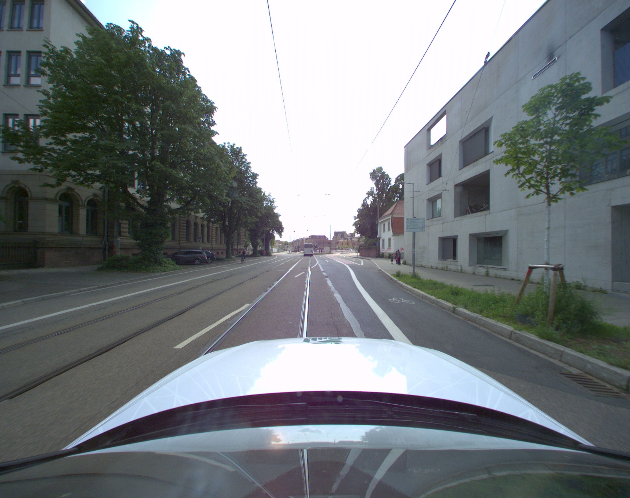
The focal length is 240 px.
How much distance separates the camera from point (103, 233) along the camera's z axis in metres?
20.2

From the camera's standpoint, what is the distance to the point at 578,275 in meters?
9.38

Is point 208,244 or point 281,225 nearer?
point 208,244

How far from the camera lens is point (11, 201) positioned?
16.0 metres

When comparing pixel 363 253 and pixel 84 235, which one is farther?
pixel 363 253

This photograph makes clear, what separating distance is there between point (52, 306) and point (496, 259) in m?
19.9

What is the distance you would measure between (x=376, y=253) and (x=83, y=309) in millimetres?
48143

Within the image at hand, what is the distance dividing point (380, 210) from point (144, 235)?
5677 cm

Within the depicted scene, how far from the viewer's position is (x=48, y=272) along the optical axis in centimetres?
1408

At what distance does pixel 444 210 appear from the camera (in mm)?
19077

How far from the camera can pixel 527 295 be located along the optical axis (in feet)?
17.0

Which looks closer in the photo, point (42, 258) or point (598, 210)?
point (598, 210)

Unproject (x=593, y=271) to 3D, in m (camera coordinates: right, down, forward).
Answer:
(10.34, 0.88, 8.90)

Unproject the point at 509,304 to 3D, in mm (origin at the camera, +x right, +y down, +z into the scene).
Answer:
(4371, 1281, 5412)

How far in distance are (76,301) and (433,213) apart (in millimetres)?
24014

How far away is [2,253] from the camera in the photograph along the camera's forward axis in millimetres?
15582

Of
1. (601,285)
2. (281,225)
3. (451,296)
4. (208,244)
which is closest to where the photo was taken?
(451,296)

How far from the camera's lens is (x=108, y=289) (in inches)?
372

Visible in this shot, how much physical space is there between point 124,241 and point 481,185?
1201 inches

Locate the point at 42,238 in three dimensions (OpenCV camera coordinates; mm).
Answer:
(-18580, -579, 15834)

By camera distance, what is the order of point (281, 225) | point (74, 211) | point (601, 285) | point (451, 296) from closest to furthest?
point (451, 296) < point (601, 285) < point (74, 211) < point (281, 225)

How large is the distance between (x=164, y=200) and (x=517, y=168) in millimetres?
18836

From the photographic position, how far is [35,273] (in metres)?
13.2
